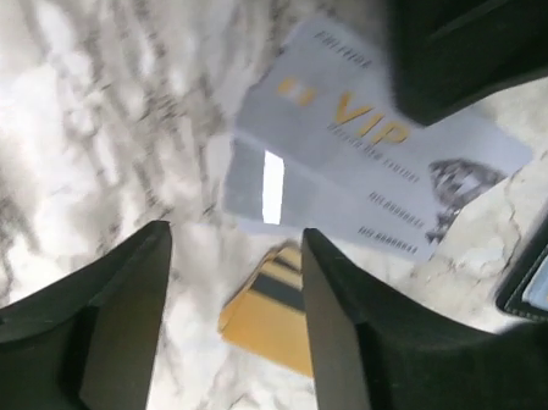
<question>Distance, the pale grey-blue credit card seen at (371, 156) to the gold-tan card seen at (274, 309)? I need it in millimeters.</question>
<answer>About 87 mm</answer>
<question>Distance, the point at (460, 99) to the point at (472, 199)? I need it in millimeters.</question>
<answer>About 64 mm</answer>
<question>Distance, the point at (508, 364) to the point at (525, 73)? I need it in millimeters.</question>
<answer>About 96 mm</answer>
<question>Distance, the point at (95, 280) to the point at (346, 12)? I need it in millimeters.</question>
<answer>About 118 mm</answer>
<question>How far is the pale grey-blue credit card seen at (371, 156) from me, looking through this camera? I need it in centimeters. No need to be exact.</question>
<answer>About 18 cm</answer>
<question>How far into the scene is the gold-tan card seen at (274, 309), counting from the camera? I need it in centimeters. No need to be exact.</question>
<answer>About 22 cm</answer>
